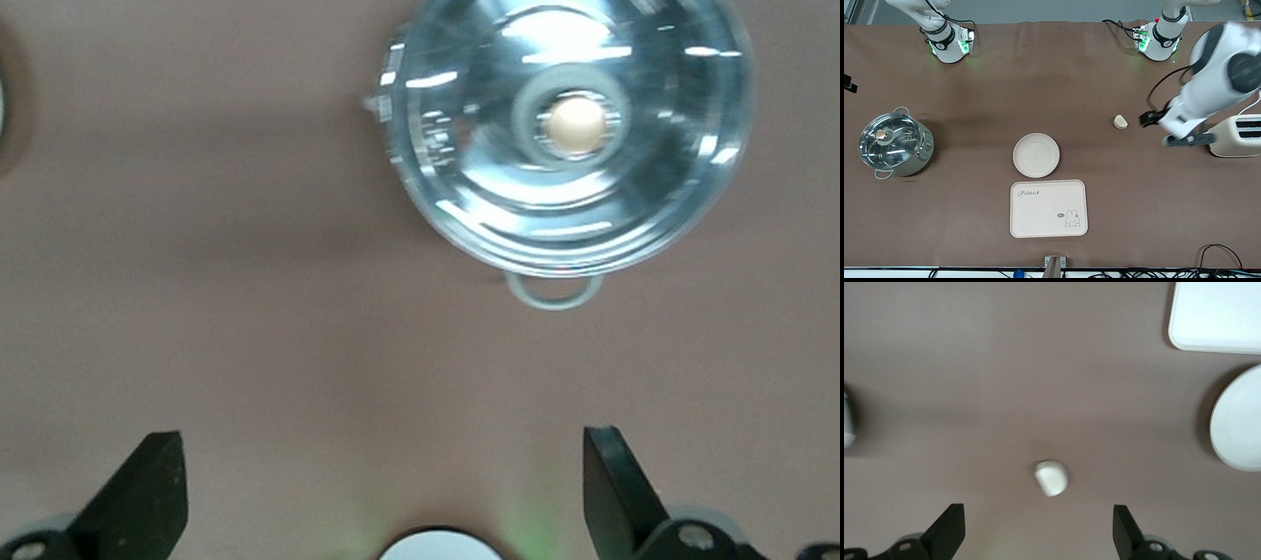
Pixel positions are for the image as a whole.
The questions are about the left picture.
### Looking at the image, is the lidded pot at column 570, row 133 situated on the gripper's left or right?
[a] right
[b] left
[a]

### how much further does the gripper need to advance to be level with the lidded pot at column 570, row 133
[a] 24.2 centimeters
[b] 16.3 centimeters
[a]

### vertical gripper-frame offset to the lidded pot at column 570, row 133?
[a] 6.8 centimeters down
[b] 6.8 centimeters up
[b]

